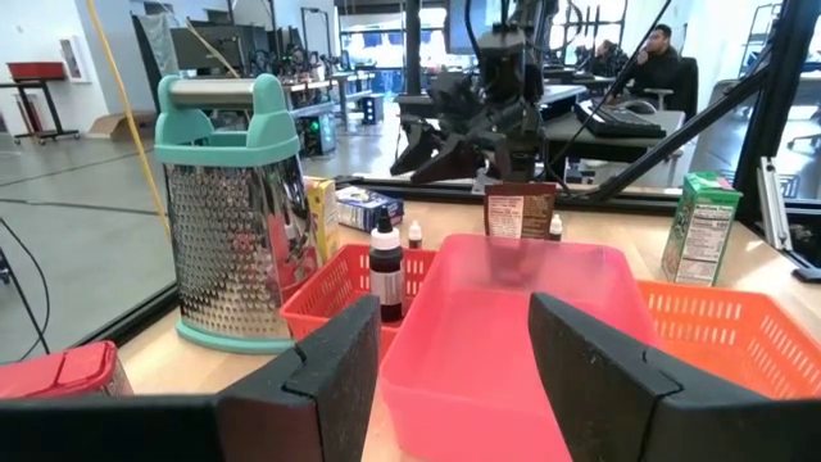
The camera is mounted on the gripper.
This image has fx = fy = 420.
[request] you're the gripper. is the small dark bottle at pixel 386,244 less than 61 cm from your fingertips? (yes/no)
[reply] yes
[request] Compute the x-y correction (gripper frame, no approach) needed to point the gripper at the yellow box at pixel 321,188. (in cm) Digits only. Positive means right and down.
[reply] (-11.7, 5.6)
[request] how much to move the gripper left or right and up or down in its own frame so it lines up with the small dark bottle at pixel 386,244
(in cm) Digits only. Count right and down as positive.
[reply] (-3.7, 9.0)
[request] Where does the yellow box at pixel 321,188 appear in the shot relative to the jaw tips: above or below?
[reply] above
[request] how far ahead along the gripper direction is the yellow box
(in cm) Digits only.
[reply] 36.6
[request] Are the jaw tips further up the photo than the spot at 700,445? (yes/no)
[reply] yes
